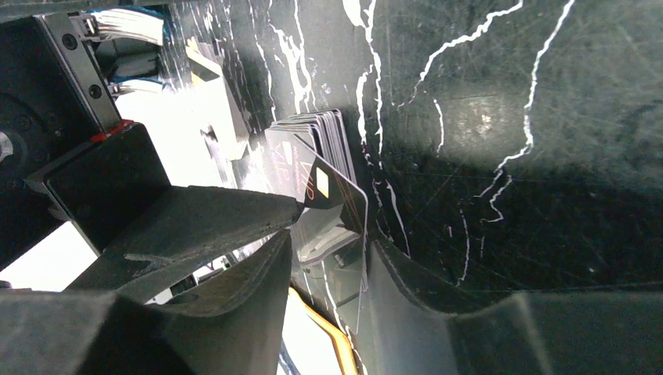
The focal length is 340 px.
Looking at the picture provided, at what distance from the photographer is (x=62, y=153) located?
5.50 inches

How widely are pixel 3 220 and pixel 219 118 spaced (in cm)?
15.9

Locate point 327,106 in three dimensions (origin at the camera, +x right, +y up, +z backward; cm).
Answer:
(-0.2, 3.7, -15.0)

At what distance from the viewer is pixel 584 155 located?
6.9 cm

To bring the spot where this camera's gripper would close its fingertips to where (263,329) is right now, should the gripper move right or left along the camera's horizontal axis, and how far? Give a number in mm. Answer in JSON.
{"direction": "left", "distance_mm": 17}

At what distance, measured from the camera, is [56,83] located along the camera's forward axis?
0.440ft

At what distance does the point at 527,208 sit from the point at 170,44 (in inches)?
18.06

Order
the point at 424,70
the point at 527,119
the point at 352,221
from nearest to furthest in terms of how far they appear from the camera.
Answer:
1. the point at 527,119
2. the point at 424,70
3. the point at 352,221

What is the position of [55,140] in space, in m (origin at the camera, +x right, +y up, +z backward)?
(-0.113, 0.021, -0.136)

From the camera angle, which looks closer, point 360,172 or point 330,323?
point 360,172

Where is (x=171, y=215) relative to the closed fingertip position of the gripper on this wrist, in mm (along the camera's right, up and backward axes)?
(-74, 8, -11)

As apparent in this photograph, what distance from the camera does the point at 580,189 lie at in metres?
0.072

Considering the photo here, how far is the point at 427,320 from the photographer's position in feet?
0.193

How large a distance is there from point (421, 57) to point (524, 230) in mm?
55

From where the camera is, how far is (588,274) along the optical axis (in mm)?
76

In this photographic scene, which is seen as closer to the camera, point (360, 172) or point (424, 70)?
point (424, 70)

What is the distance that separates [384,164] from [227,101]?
0.496 feet

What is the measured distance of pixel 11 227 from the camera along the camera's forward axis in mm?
126

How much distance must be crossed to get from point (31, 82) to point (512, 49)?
0.533ft

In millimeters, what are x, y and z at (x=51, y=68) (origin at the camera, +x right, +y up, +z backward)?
(-110, 48, -132)

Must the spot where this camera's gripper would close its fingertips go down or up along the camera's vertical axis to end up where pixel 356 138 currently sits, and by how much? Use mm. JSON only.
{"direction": "up", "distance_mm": 40}

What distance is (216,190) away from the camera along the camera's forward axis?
0.172 metres

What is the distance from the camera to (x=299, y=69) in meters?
0.160

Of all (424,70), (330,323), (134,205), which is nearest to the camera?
(424,70)

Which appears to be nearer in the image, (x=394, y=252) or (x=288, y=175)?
(x=394, y=252)

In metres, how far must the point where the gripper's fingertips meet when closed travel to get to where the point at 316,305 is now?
0.139
